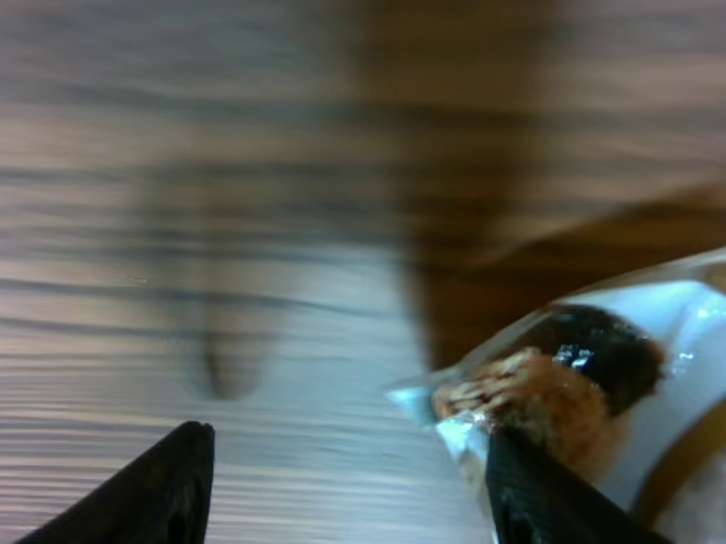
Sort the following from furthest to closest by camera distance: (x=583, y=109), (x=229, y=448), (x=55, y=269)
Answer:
(x=229, y=448) → (x=55, y=269) → (x=583, y=109)

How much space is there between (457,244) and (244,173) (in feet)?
0.120

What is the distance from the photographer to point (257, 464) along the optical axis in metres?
0.116

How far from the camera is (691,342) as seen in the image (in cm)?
7.7

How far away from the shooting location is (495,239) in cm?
8.1

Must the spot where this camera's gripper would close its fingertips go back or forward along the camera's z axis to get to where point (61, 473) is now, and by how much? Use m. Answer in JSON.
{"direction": "forward", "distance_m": 0.029}

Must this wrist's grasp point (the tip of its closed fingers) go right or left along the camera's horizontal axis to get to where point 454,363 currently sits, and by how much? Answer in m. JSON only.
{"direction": "right", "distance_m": 0.020}

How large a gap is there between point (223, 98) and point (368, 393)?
6.3 cm

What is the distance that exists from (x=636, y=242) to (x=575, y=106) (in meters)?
0.026

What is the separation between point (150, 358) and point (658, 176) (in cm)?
9.8

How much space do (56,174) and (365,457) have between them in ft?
0.277

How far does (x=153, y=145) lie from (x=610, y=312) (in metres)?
0.077

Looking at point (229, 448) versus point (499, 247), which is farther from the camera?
point (229, 448)

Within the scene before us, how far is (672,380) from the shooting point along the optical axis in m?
0.079

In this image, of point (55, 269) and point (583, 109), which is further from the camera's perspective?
point (55, 269)

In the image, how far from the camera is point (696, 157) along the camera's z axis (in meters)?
0.072

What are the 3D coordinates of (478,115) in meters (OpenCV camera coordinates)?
(0.017, -0.023, 0.071)

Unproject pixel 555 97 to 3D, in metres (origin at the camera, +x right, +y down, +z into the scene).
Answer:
(0.027, -0.024, 0.069)

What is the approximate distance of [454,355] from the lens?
95 millimetres

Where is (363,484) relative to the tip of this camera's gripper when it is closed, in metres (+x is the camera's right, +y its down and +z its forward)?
(0.002, 0.017, 0.023)

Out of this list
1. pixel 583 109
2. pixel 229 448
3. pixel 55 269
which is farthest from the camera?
pixel 229 448

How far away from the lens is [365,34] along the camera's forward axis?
0.217 ft

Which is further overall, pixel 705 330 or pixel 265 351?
pixel 265 351

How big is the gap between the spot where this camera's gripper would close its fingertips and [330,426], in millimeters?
14

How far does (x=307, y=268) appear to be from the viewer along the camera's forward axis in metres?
0.086

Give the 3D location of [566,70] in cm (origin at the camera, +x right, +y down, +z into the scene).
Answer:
(2.8, -2.8, 6.7)

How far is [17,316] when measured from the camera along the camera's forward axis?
0.097 meters
